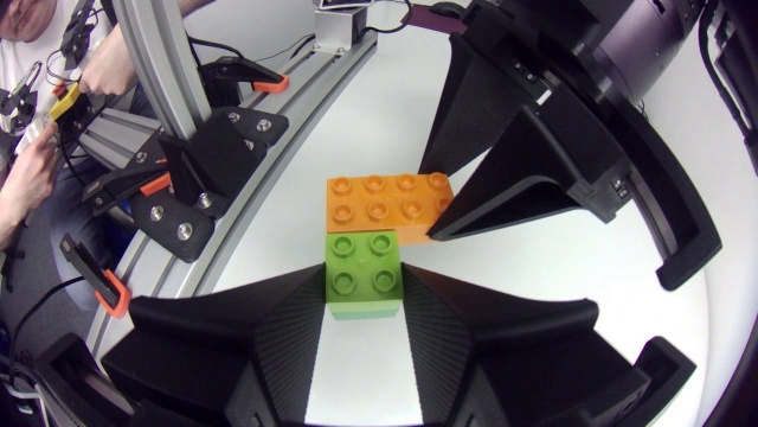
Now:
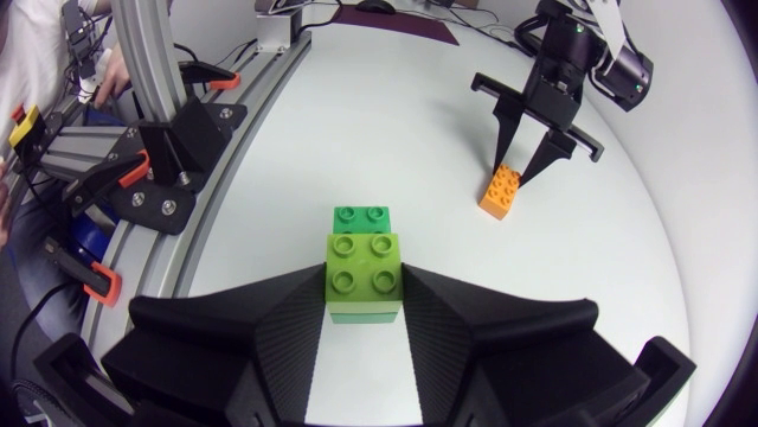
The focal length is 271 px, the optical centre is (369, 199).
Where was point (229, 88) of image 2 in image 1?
[274, 92]
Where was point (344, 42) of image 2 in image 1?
[413, 46]
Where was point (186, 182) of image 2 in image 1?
[207, 204]
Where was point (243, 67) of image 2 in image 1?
[295, 67]
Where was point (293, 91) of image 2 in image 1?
[349, 100]
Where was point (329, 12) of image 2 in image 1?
[399, 14]
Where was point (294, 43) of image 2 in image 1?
[356, 44]
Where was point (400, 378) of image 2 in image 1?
out of view
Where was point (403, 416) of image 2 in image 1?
out of view
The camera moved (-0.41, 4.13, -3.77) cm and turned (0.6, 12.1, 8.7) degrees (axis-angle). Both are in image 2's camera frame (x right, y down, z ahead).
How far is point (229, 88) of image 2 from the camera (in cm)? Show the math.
In image 1: (274, 92)
Lens distortion: too large to triangulate
Depth ≈ 28.1 cm
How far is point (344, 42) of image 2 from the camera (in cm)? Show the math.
In image 1: (413, 46)
Lens distortion: too large to triangulate
Depth ≈ 50.0 cm
